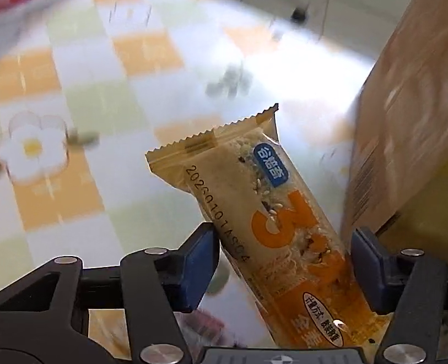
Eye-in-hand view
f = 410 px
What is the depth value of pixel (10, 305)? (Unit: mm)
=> about 82 mm
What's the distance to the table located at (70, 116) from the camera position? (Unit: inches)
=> about 11.3 in
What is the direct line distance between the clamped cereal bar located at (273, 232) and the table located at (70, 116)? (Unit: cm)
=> about 20.8 cm
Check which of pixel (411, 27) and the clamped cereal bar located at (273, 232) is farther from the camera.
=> pixel (411, 27)
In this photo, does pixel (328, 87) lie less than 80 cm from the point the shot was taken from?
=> yes
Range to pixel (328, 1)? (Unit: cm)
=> about 145.3 cm
